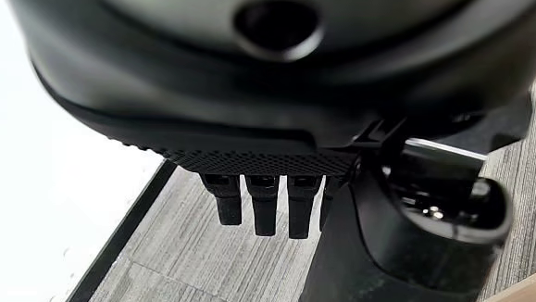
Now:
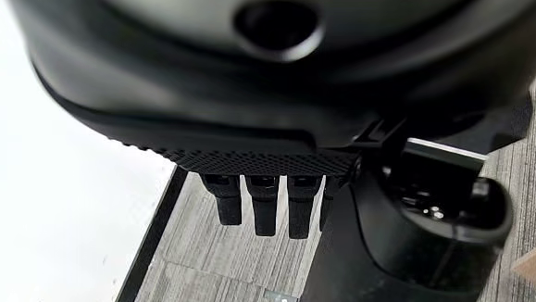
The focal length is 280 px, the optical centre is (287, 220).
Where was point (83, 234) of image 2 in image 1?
[49, 222]
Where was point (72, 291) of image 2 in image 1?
[26, 279]
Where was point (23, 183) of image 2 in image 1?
out of view
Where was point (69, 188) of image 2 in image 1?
[44, 173]
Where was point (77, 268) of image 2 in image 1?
[35, 255]
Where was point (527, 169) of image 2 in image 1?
hidden
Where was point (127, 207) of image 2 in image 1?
[101, 201]
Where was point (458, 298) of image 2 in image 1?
on the gripper
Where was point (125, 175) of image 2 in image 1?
[105, 168]
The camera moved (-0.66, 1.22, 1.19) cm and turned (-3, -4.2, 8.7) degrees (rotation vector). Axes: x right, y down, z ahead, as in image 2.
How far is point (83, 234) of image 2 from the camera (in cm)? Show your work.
In image 1: (49, 222)
Lens distortion: small
Without the rotation = (49, 222) rotated by (3, 4.2, -8.7) degrees = (84, 240)
Parallax in y = 240 - 234 = 6 px, too small to triangulate
Estimated depth: about 58.4 cm
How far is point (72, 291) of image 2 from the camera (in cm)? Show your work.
In image 1: (26, 279)
Lens distortion: small
Without the rotation = (26, 279) rotated by (3, 4.2, -8.7) degrees = (74, 295)
Parallax in y = 295 - 291 = 4 px, too small to triangulate
Estimated depth: about 57.2 cm
